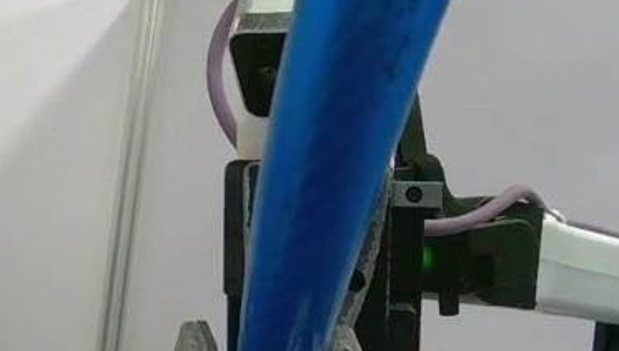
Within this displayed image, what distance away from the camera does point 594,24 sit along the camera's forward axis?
3.042ft

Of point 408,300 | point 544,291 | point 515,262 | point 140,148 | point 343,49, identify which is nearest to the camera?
point 343,49

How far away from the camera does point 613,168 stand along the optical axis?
0.882 meters

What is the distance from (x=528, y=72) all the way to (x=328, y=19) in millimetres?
930

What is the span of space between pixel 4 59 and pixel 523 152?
681 mm

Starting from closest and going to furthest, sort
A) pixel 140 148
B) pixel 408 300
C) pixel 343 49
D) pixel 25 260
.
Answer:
pixel 343 49, pixel 408 300, pixel 25 260, pixel 140 148

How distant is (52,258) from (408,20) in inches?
40.41

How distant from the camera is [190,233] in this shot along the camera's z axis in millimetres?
1096

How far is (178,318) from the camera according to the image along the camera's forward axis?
1.071 metres

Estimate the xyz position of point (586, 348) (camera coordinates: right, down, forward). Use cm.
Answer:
(32.8, 20.5, 84.3)

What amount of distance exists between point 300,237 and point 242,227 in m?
0.182

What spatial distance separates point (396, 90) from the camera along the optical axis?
7.3 cm

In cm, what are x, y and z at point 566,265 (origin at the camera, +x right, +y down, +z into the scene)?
(14.8, 5.2, 41.5)

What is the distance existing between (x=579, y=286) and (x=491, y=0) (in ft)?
2.100

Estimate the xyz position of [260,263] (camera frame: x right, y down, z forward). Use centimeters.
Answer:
(-0.6, 1.1, 8.9)

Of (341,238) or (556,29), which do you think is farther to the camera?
(556,29)

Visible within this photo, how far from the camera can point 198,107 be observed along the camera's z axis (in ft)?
3.730

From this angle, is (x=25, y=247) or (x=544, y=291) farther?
(x=25, y=247)

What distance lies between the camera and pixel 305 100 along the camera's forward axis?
73 mm

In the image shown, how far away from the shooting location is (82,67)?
3.499 ft

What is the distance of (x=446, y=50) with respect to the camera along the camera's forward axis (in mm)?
995
